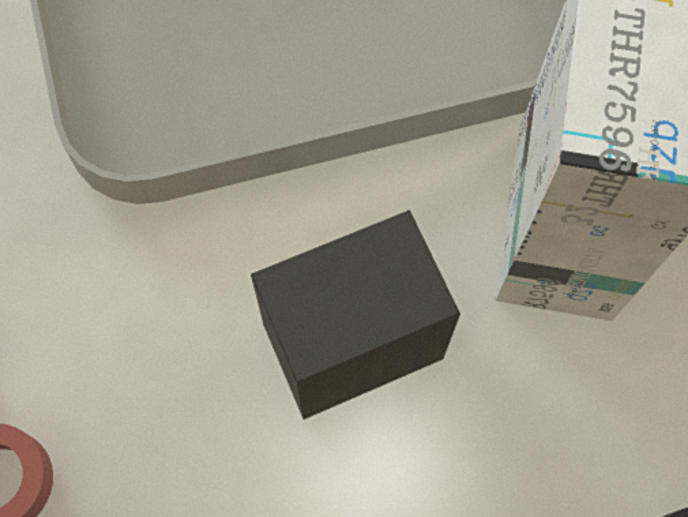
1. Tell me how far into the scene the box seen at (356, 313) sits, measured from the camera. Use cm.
Approx. 46.5cm
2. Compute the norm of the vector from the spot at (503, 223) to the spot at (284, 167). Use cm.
Approx. 12.4cm
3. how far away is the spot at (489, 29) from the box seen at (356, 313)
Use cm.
Approx. 22.8cm
